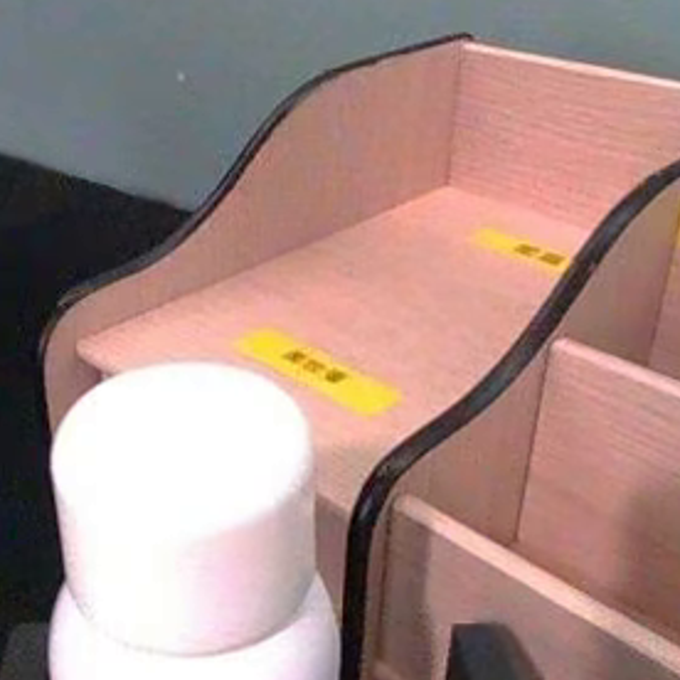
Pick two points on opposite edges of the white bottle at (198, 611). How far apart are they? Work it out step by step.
Actual size ≈ 4.1 cm
Edge pixels: (50, 630), (326, 596)
Size in the image = √((326 - 50)² + (630 - 596)²) = 278 px
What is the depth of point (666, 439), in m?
0.208
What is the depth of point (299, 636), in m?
0.135
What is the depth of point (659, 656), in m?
0.162
